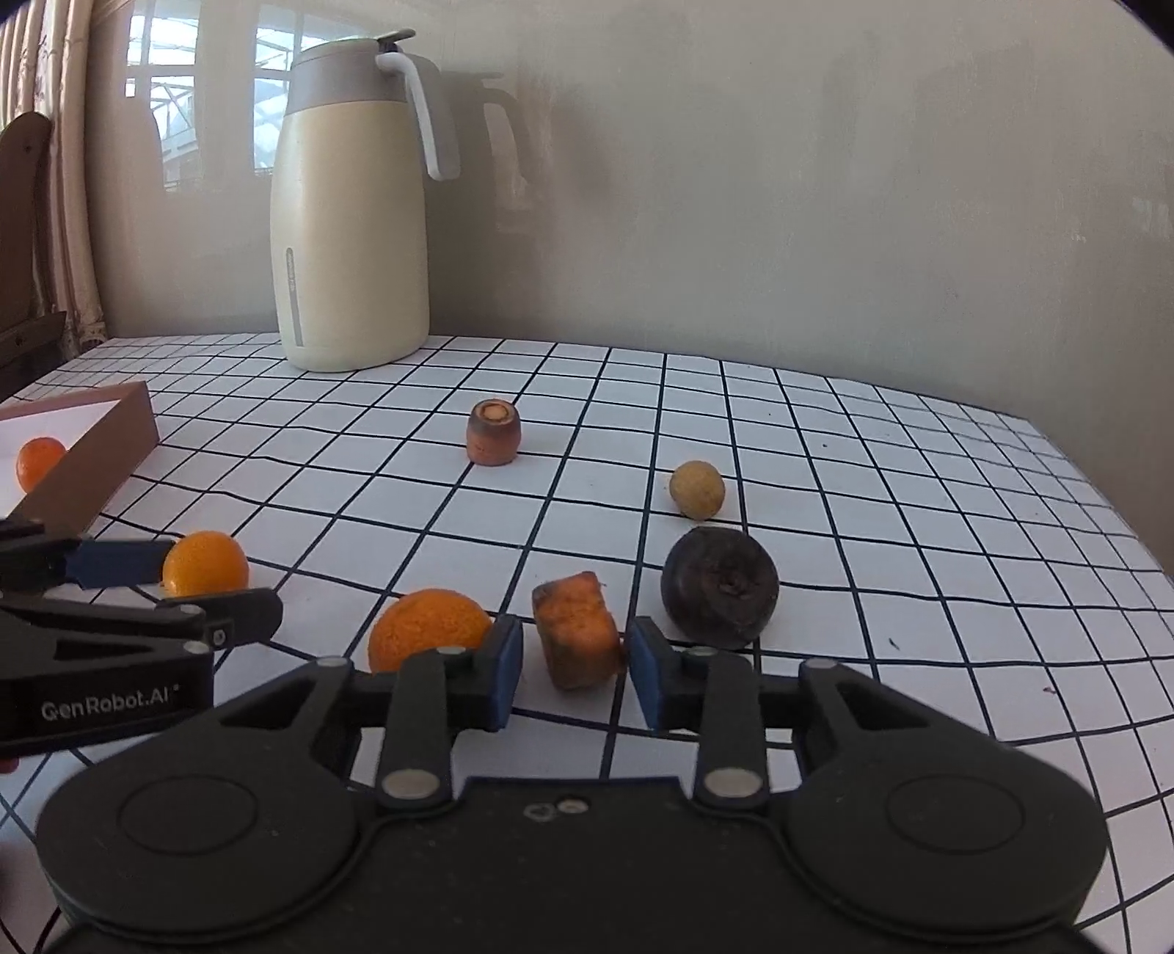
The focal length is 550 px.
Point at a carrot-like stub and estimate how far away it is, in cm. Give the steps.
Pixel: (577, 627)
Endpoints: (563, 579), (592, 686)
Size in the image = sqrt((592 - 563)**2 + (686 - 579)**2) = 111 px
Actual size ~ 3.3 cm
Depth = focal length * actual size / size in the image = 550 * 3.3 / 111 = 16.4 cm
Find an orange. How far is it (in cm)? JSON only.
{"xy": [422, 621], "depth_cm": 14.9}
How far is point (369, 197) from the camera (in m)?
0.34
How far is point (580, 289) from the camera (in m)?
0.47
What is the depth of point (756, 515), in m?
0.26
